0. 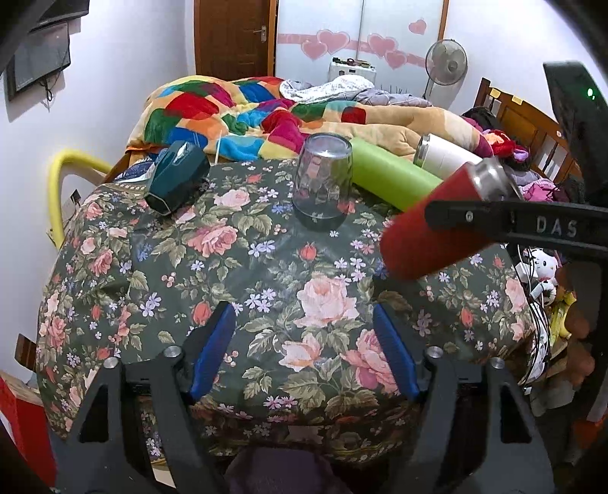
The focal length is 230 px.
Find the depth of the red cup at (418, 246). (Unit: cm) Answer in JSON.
{"estimate_cm": 15.4}

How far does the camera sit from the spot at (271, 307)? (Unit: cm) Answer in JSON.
{"estimate_cm": 20.8}

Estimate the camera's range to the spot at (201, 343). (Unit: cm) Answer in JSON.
{"estimate_cm": 7.5}

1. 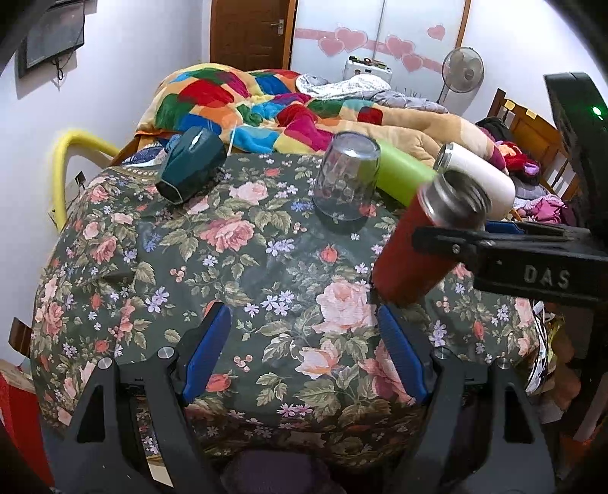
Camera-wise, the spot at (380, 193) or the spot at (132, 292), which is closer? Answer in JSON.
{"estimate": "spot at (132, 292)"}

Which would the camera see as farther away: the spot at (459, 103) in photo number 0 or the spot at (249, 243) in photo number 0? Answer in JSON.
{"estimate": "spot at (459, 103) in photo number 0"}

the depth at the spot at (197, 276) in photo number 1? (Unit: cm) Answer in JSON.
{"estimate_cm": 21.0}

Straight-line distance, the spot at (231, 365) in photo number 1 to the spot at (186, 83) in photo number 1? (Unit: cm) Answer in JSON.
{"estimate_cm": 80.3}

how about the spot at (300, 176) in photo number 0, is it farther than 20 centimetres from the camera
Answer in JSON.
{"estimate": true}

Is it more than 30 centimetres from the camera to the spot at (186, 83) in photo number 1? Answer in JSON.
{"estimate": true}

